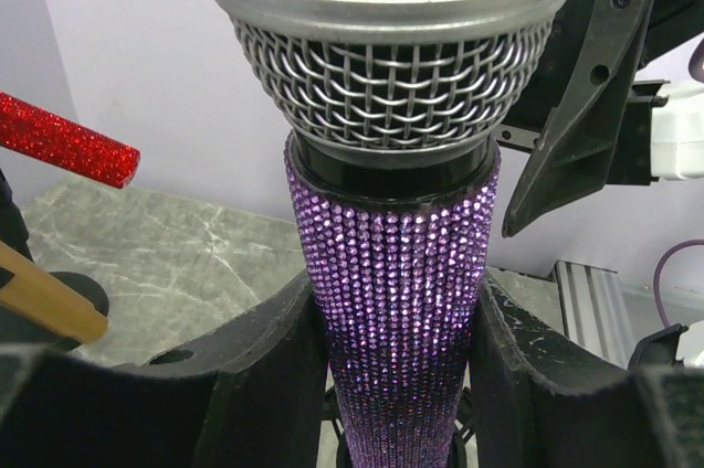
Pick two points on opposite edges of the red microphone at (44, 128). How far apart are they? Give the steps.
Physical size ≈ 3.8 cm
Endpoints: (32, 157), (51, 112)
Size in pixels = √((51 - 32)² + (157 - 112)²) = 49 px
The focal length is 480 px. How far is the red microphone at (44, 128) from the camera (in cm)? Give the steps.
Depth = focal length · physical size / size in pixels = 480 · 3.8 / 49 = 37.2 cm
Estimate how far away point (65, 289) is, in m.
0.36
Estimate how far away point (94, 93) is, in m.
0.64
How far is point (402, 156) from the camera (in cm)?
7.7
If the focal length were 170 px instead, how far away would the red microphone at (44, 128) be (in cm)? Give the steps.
Depth = focal length · physical size / size in pixels = 170 · 3.8 / 49 = 13.2 cm
